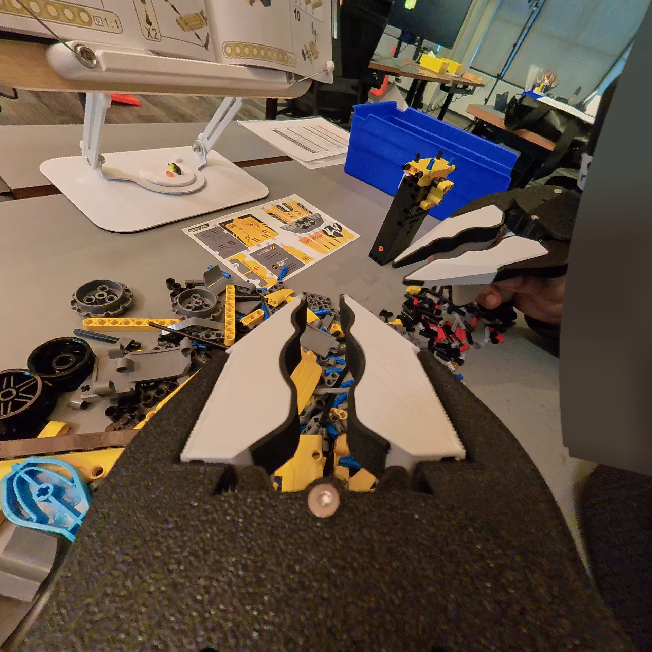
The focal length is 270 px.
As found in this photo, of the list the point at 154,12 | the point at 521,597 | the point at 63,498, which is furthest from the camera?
the point at 154,12

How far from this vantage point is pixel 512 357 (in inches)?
12.17

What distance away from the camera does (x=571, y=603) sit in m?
0.043

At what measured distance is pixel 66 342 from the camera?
7.06 inches

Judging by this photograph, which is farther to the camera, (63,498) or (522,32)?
(522,32)

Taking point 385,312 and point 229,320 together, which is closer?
point 229,320

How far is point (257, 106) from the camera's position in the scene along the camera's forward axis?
285.1 cm

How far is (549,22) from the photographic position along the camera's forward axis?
4549 mm

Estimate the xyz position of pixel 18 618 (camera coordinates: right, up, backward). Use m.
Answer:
(-0.131, -0.125, -0.117)

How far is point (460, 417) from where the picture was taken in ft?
0.238

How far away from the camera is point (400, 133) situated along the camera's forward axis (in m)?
0.442

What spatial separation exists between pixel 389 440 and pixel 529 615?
0.110 feet

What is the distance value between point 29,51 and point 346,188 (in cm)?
39.5

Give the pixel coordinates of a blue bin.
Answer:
(423, 151)

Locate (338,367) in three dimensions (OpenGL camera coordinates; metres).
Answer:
(0.011, -0.037, -0.243)

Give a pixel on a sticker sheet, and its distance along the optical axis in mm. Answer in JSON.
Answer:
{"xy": [271, 240], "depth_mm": 338}

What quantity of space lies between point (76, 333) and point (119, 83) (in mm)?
186

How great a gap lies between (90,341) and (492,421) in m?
0.256

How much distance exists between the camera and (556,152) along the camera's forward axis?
1.186m

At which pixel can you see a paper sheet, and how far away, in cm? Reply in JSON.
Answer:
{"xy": [307, 141], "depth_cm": 59.2}
